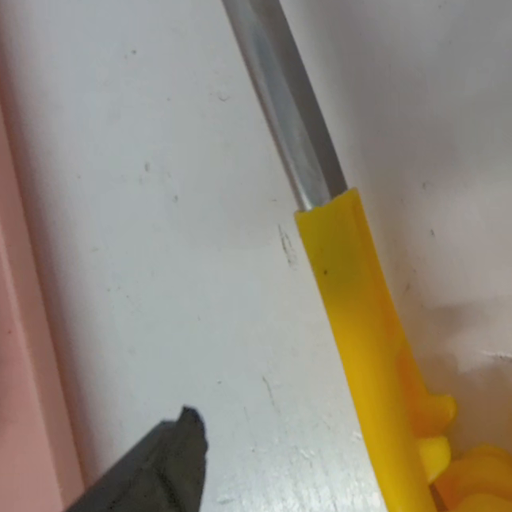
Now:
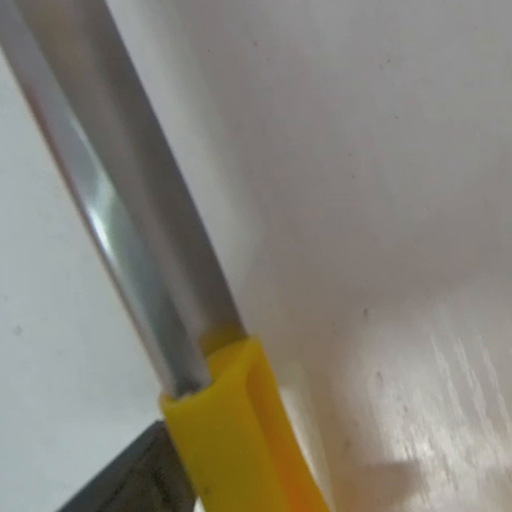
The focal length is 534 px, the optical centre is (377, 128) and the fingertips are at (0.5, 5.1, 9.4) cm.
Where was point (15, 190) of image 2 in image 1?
[182, 96]
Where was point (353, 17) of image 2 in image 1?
out of view
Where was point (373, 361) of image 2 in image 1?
[429, 222]
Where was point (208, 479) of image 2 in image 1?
[325, 264]
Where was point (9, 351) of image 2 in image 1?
[168, 214]
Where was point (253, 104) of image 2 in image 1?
[350, 34]
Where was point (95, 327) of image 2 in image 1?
[230, 195]
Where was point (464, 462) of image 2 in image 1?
[495, 305]
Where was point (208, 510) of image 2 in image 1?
[321, 287]
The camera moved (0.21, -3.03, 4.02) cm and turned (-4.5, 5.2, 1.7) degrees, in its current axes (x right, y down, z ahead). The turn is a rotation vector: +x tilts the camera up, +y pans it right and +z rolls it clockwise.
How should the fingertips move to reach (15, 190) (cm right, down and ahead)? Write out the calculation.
In image 1: (182, 96)
Lens distortion: small
With the camera's turn undone = (182, 96) rotated by (4.5, -5.2, -1.7) degrees = (122, 58)
Shift in y = 58 − 190 = -132 px
Pixels from centre = 58 − 128 = -70 px
Depth = (focal length × move down − pixels from centre × move ahead) / shift = (534 × (-3.03) − (-70) × 4.02) / (-132) = (-1618.02 − (-281.4)) / (-132) = -1336.62 / (-132) = 10.1 cm
Right of the camera = (x − centre x) × depth / focal length = (15 − 377) × 10.1 / 534 = -6.8 cm
Down from the camera = (y − centre y) × depth / focal length = (190 − 128) × 10.1 / 534 = 1.2 cm
From the fingertips = (right, down, depth) − fingertips = (-6.8, 1.2, 10.1) − (0.5, 5.1, 9.4) = (-7.3, -3.9, 0.7) cm
Between the fingers? no
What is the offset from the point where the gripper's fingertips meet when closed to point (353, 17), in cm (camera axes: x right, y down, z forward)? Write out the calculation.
In image 1: out of view, so can't triangulate
Depth ≈ 9.8 cm
Right of the camera = (x − centre x) × depth / focal length = (353 − 377) × 9.8 / 534 = -0.4 cm
Down from the camera = (y − centre y) × depth / focal length = (17 − 128) × 9.8 / 534 = -2.0 cm
From the fingertips = (right, down, depth) − fingertips = (-0.4, -2.0, 9.8) − (0.5, 5.1, 9.4) = (-0.9, -7.1, 0.4) cm
Between the fingers? no
